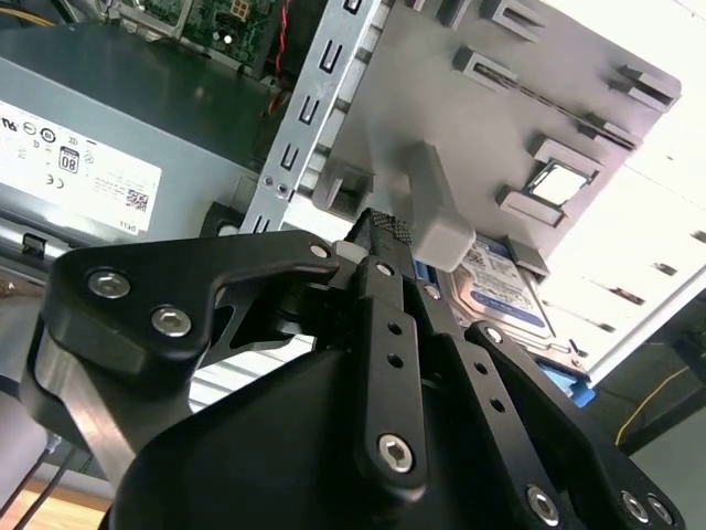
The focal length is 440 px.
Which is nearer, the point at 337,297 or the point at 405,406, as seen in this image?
the point at 405,406

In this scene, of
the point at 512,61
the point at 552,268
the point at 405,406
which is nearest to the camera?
the point at 405,406

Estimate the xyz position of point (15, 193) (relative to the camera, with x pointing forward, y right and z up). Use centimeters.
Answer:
(21.7, -16.8, 3.5)

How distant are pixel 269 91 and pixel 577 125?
0.23 metres

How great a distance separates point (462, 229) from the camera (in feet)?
0.77

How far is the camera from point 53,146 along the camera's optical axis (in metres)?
0.20

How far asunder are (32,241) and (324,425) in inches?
8.69

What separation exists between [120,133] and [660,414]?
2.09 metres

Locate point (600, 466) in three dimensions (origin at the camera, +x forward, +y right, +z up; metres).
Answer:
(0.084, 0.048, -0.039)

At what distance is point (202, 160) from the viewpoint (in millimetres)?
204

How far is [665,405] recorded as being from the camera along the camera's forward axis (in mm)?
1659

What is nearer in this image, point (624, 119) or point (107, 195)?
point (107, 195)

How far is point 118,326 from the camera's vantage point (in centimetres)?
6.6

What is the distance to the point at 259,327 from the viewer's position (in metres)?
0.11

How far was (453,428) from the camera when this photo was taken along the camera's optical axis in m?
0.08

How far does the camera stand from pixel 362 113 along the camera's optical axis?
0.34 metres

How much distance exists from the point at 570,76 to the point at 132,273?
340mm

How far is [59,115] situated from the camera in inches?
7.70

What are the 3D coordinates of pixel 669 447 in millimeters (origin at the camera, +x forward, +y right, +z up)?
(1669, 1227, -712)

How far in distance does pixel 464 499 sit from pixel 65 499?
166.4 cm

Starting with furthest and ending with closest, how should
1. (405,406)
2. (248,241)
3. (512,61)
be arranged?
(512,61)
(248,241)
(405,406)

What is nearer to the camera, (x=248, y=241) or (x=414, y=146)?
(x=248, y=241)

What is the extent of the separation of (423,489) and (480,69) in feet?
0.98
